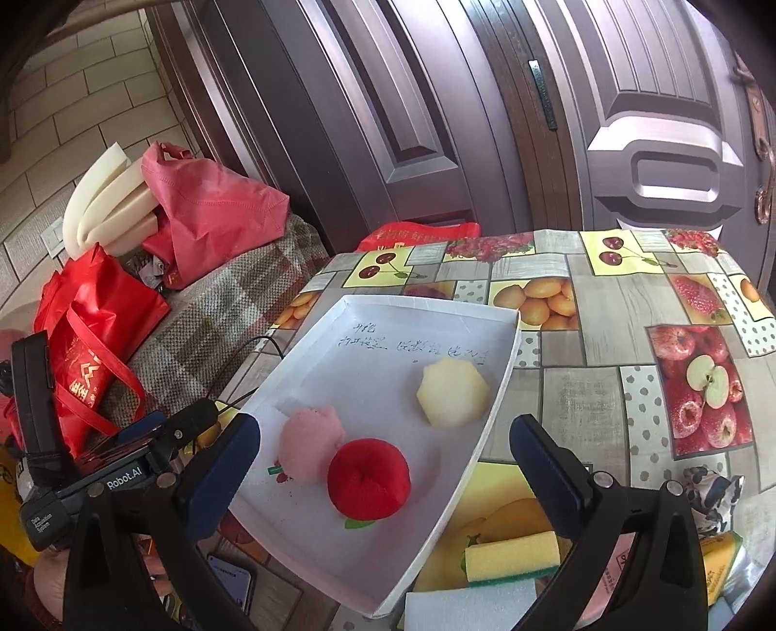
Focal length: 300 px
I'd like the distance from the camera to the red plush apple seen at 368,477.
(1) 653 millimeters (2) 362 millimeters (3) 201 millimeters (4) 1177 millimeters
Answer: 3
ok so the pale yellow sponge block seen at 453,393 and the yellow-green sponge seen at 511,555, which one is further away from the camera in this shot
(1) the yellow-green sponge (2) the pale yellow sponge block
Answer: 2
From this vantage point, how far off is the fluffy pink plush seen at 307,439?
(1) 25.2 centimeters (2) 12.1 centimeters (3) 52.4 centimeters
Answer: 1
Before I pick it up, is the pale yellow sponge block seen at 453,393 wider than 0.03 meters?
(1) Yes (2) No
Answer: 1
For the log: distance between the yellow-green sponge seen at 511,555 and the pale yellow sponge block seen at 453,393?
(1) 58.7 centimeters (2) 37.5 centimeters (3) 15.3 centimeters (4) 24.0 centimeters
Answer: 3
